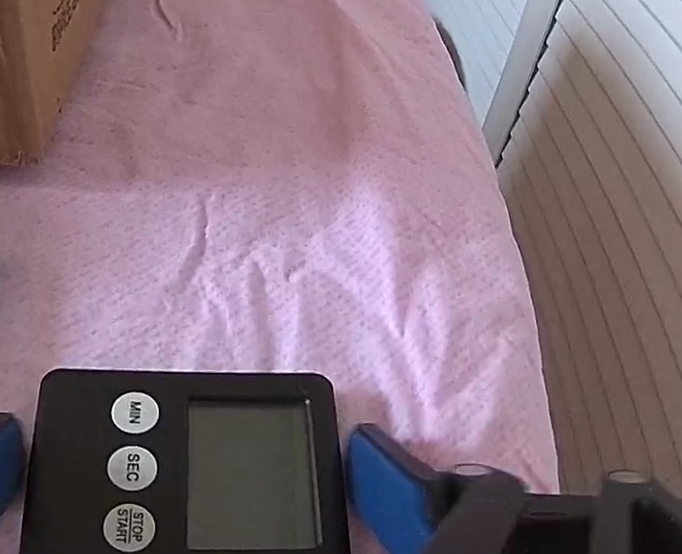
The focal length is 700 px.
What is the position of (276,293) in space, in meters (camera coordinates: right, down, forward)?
(-0.017, 0.004, 0.190)

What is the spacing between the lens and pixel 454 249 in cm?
20.9

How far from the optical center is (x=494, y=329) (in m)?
0.19

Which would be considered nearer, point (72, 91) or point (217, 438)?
point (217, 438)

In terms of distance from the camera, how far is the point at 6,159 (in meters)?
0.19

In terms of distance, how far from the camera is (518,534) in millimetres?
88

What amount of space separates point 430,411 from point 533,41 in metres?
0.49

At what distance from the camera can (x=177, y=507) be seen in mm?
125

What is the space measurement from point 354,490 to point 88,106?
162 millimetres

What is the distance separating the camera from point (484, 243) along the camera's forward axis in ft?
0.70

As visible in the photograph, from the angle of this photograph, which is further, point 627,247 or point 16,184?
point 627,247

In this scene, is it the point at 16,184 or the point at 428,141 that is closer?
the point at 16,184

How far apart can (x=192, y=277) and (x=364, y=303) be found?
0.05 metres

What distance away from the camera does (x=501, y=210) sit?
0.23 metres

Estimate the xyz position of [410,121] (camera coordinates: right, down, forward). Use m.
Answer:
(0.025, -0.053, 0.242)

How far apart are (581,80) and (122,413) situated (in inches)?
18.51

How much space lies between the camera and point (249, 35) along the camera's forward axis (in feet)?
0.90

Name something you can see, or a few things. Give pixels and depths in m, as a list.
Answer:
- black timer [185, 477]: 0.129 m
